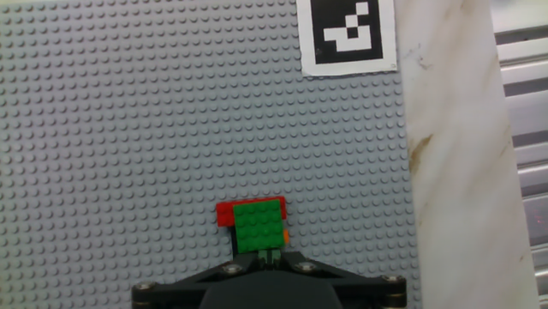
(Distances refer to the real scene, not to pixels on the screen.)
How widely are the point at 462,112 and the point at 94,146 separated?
270mm

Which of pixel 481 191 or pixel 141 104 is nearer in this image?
pixel 141 104

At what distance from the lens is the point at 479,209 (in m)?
0.294

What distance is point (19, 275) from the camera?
0.872ft

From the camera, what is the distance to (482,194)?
29.4 cm

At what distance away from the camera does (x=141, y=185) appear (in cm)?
27.4

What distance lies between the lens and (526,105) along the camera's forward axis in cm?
29.8

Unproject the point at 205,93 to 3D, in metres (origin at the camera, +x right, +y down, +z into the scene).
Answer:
(-0.051, -0.042, 0.278)

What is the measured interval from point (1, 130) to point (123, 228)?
0.107 m

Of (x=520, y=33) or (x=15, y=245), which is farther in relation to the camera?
(x=520, y=33)

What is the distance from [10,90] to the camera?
0.266 meters

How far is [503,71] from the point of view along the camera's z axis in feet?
0.973

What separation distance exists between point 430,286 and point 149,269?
20.5 cm

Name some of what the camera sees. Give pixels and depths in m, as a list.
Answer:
- red brick (226, 211): 0.265 m
- green brick (259, 225): 0.262 m

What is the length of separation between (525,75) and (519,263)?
144 millimetres

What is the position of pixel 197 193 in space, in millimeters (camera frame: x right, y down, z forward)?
(-57, 30, 277)

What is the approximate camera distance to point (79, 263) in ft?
0.889
